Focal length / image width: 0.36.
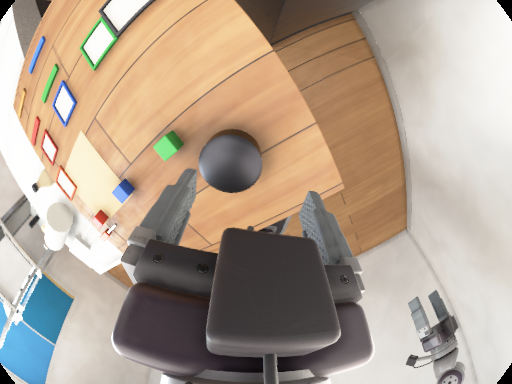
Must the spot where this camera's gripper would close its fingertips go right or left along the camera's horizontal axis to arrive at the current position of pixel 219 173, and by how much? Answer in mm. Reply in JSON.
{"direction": "left", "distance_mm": 47}

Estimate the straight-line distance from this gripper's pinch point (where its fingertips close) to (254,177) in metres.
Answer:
0.103

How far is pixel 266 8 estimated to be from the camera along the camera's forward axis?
360 mm

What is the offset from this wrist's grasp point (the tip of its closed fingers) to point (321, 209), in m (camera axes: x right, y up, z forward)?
(0.053, -0.012, -0.025)

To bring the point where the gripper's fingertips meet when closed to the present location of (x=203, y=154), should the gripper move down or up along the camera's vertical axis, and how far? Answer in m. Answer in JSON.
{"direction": "up", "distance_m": 0.052}

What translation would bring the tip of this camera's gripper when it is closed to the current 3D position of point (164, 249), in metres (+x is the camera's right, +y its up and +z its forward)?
(-0.033, -0.022, -0.093)

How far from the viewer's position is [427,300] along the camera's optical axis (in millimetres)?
904

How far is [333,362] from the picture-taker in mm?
38

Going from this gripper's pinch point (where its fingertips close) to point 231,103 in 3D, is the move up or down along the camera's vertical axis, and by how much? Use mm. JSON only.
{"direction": "up", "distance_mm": 123}

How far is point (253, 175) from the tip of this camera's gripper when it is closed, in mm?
101

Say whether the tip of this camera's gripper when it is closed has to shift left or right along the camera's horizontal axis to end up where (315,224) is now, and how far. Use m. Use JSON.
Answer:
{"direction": "right", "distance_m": 0.048}

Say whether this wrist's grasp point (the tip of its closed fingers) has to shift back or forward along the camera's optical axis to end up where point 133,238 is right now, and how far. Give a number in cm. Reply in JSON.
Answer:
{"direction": "back", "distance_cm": 8.5}

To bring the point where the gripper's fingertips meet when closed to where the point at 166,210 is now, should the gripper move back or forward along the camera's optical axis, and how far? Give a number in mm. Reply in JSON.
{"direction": "back", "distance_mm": 61}

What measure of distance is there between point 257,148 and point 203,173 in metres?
0.084

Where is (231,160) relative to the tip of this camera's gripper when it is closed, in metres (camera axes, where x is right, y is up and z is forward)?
(-0.029, 0.043, 0.086)

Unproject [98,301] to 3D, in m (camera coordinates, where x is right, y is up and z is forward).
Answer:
(-2.373, -1.650, 1.719)

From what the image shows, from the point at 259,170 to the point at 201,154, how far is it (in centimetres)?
8.3

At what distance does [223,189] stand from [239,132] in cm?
8.6

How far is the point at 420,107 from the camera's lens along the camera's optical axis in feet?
2.081

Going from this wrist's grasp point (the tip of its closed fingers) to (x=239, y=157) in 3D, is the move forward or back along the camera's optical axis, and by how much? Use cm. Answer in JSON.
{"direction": "forward", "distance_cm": 8.4}
